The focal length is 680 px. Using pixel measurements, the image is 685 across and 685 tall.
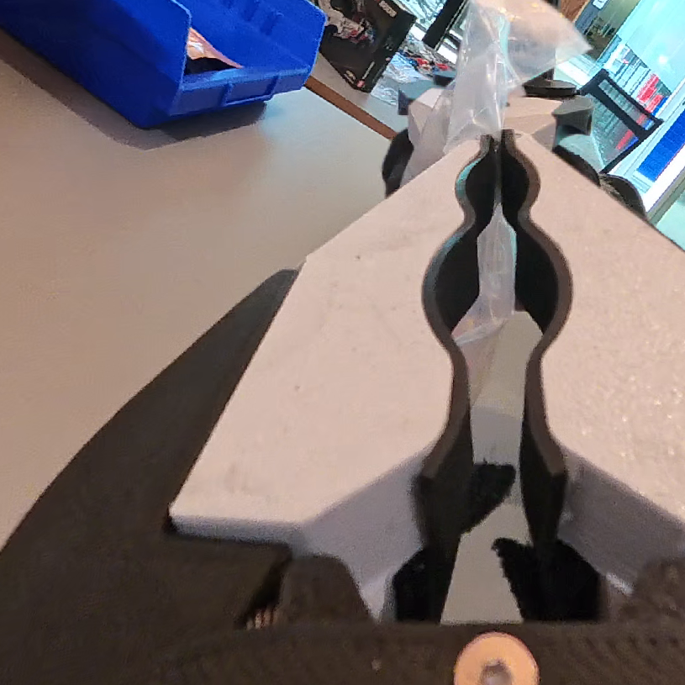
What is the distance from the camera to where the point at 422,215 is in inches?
4.10

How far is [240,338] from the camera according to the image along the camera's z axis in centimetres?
9.0

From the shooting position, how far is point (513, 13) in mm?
142

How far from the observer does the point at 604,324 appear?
0.081 meters

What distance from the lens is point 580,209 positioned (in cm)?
9.9

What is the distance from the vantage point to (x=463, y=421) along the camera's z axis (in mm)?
75

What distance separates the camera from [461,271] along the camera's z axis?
0.100 meters

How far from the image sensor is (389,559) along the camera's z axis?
0.256 feet
